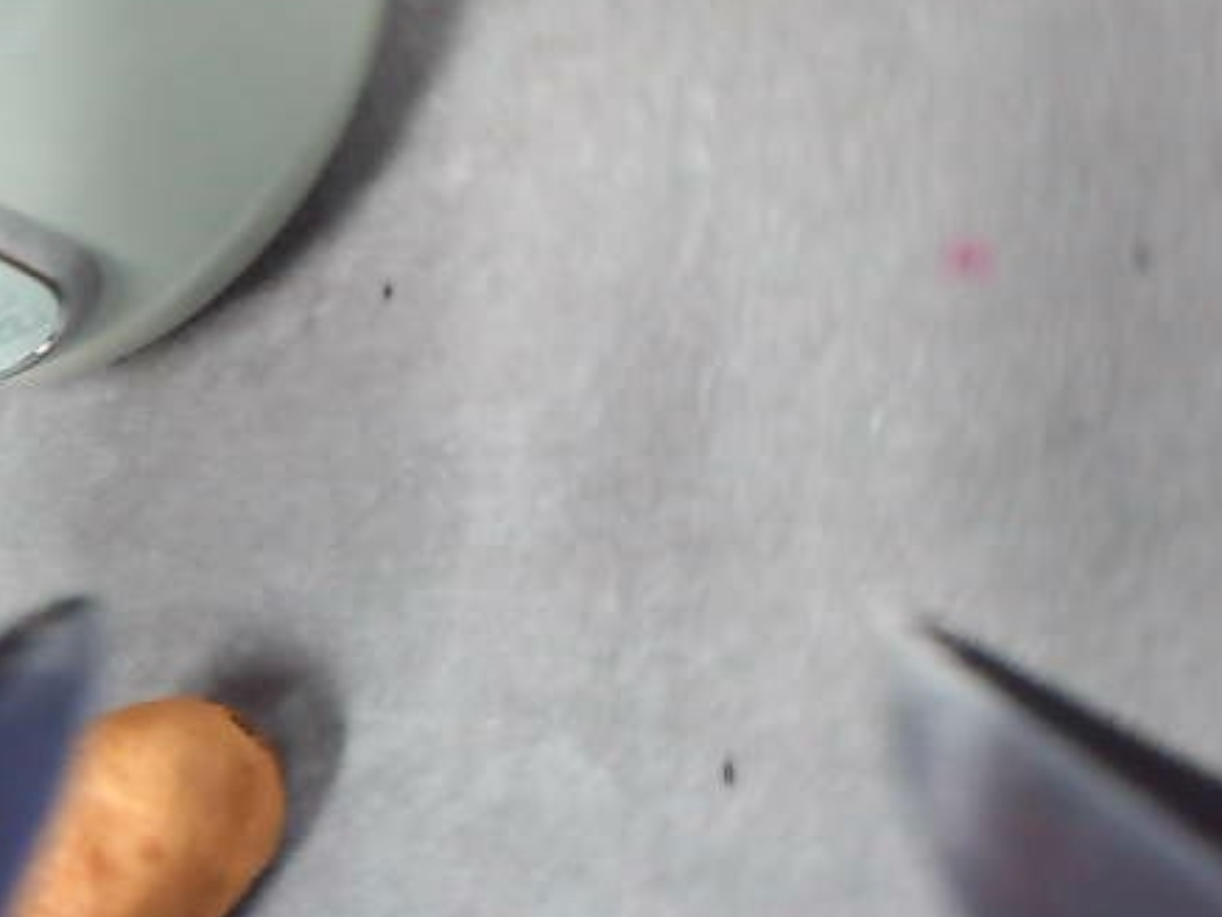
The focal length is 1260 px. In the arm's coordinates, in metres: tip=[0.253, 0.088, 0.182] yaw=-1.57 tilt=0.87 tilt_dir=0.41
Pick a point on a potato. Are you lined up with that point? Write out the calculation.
Potato: pixel (138, 854)
Going straight down, the gripper lands at: (835, 790)
Error right in the picture ≈ -0.153 m
Error up in the picture ≈ -0.013 m
Picture right, in the arm's axes = (cos(yaw), sin(yaw)) = (cos(-1.57), sin(-1.57)) = (0.001, -1.000)
Picture up, in the arm's axes = (-sin(yaw), cos(yaw)) = (1.000, 0.001)
Move = error right · picture right + error up · picture up = -0.153 · (0.001, -1.000) + (-0.013) · (1.000, 0.001) = (-0.013, 0.153) m
New position = tip + move = (0.253, 0.088) + (-0.013, 0.153) = (0.240, 0.241) m
Length of the move = √((-0.013)² + 0.153²) = 0.154 m
Lined up (within 0.02 m)? 0.154 ≥ 0.02, so no
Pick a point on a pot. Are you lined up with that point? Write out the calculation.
Pot: pixel (124, 85)
Going straight down, the gripper lands at: (835, 790)
Error right in the picture ≈ -0.136 m
Error up in the picture ≈ 0.159 m
Picture right, in the arm's axes = (cos(yaw), sin(yaw)) = (cos(-1.57), sin(-1.57)) = (0.001, -1.000)
Picture up, in the arm's axes = (-sin(yaw), cos(yaw)) = (1.000, 0.001)
Move = error right · picture right + error up · picture up = -0.136 · (0.001, -1.000) + 0.159 · (1.000, 0.001) = (0.159, 0.136) m
New position = tip + move = (0.253, 0.088) + (0.159, 0.136) = (0.412, 0.224) m
Length of the move = √(0.159² + 0.136²) = 0.209 m
Lined up (within 0.02 m)? 0.209 ≥ 0.02, so no
